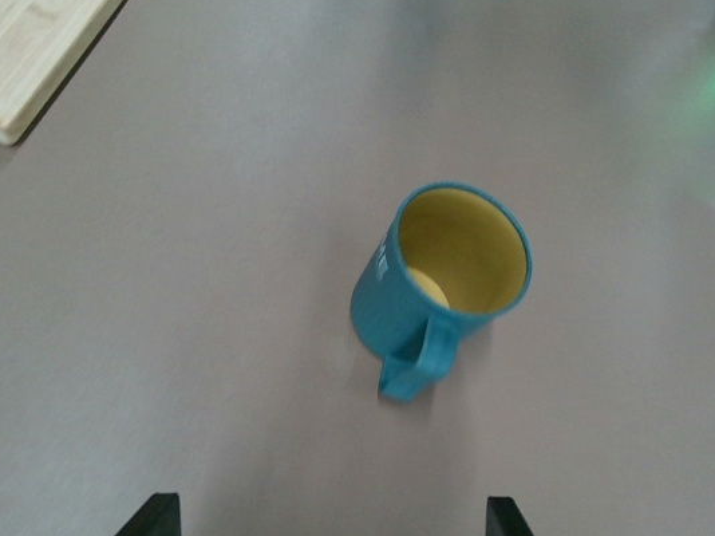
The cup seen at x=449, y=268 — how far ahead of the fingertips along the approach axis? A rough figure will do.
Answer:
Estimated 17 centimeters.
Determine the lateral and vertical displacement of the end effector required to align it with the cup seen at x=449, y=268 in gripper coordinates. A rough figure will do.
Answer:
You'd move 6 centimeters to the right and 7 centimeters up.
